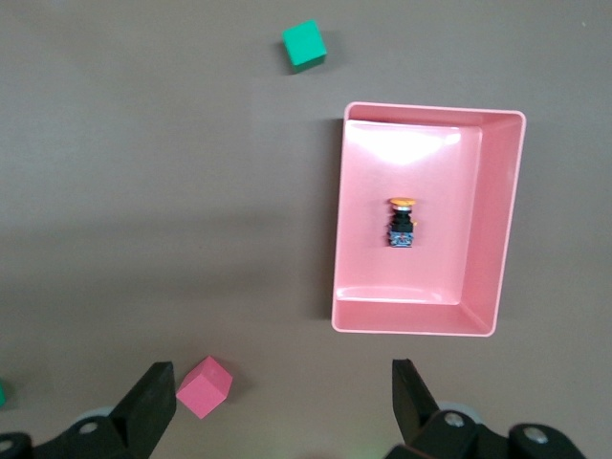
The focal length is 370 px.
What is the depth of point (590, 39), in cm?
56.2
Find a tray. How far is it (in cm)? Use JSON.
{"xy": [503, 220], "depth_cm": 52.8}
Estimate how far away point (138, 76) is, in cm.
56.8
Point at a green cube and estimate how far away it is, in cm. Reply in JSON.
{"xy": [303, 44], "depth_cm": 51.8}
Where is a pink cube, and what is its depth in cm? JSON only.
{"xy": [204, 385], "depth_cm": 59.9}
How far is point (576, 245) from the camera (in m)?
0.623
